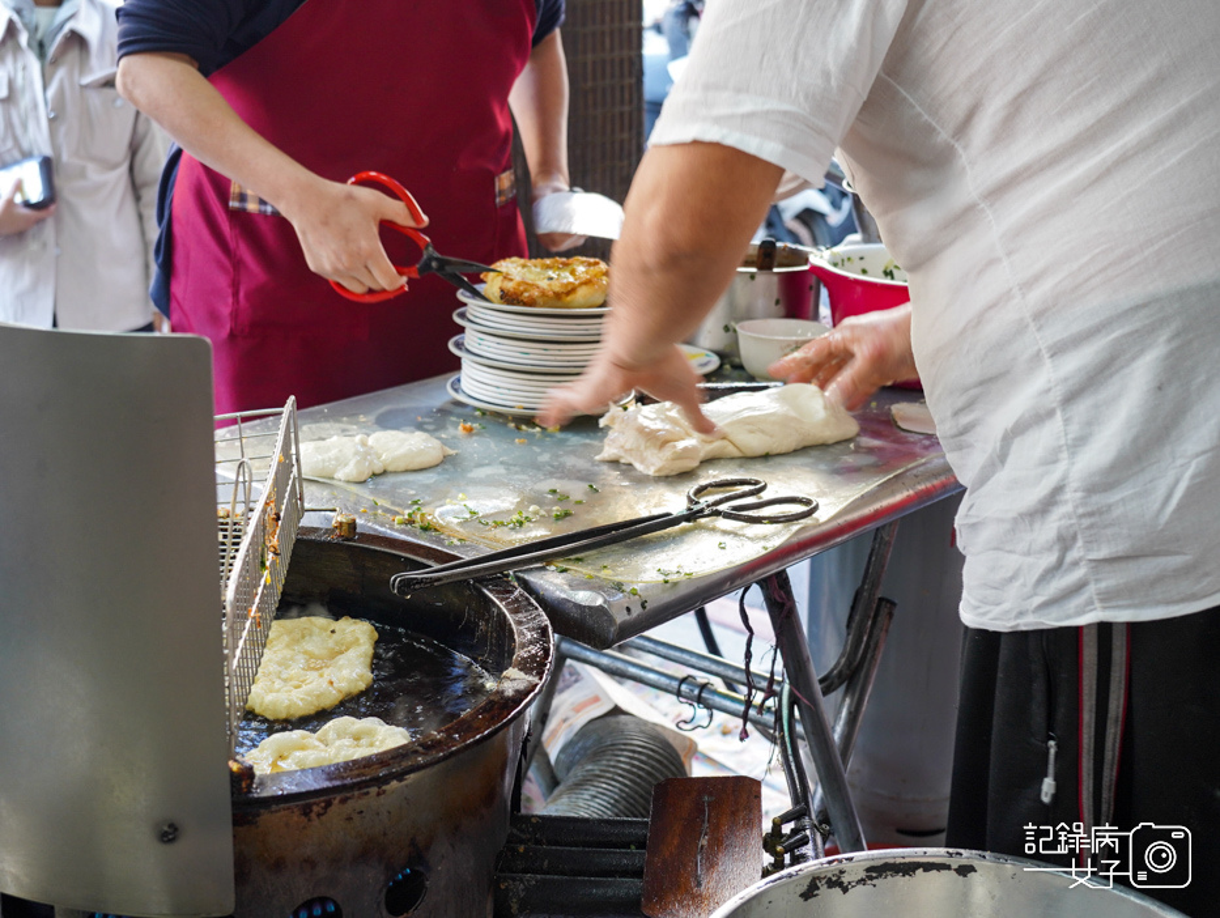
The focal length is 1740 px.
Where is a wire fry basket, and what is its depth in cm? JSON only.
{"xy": [255, 539], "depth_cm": 125.2}
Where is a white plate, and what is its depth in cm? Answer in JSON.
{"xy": [493, 404], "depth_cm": 182.0}
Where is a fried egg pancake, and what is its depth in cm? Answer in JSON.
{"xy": [326, 744], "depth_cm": 127.7}
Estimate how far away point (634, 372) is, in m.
1.30
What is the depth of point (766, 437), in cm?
170.4
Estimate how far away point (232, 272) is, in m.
2.03
